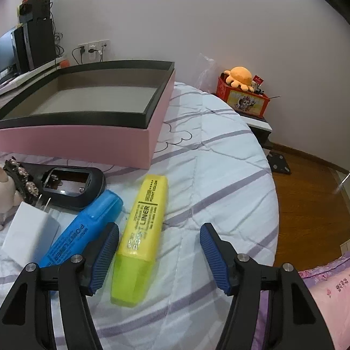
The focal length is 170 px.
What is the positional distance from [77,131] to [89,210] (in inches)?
2.94

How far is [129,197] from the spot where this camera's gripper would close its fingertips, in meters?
0.038

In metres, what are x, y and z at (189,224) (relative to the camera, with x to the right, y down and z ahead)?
(0.012, 0.038, 0.127)

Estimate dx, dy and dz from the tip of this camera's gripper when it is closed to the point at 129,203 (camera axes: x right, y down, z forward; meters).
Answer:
(-0.026, -0.021, 0.007)

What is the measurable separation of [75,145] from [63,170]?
0.029 metres

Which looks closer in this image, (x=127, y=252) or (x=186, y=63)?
(x=127, y=252)

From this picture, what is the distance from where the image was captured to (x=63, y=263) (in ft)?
0.192

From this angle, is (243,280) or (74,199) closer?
(243,280)

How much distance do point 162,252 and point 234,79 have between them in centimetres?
107.4

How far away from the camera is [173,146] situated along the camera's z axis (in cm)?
18.5

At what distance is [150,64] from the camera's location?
0.274m

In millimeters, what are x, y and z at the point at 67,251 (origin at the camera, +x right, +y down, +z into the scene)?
(-72, 52, 87)

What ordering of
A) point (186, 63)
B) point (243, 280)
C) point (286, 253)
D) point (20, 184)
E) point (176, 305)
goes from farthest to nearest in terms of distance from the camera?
point (186, 63)
point (286, 253)
point (20, 184)
point (176, 305)
point (243, 280)

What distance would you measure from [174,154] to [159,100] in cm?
6.1

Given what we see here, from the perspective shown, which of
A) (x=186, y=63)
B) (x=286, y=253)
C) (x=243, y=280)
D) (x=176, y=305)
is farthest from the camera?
(x=186, y=63)

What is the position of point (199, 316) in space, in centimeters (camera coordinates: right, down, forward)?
(1.9, 9.2, 7.9)

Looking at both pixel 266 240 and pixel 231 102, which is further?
pixel 231 102

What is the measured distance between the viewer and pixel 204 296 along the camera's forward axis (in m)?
0.089

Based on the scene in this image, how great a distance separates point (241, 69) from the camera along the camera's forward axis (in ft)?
2.665

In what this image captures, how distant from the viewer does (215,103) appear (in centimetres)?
27.7

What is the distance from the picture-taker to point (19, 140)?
0.139 metres

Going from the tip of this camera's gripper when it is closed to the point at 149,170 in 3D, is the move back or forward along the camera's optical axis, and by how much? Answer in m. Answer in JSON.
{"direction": "forward", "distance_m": 0.033}

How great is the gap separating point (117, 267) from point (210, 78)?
3.794 feet

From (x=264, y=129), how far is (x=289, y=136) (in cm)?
71.5

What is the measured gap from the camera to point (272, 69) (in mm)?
895

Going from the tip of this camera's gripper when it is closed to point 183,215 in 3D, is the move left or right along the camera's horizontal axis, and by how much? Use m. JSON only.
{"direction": "right", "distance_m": 0.018}

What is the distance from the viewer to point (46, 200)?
0.116 metres
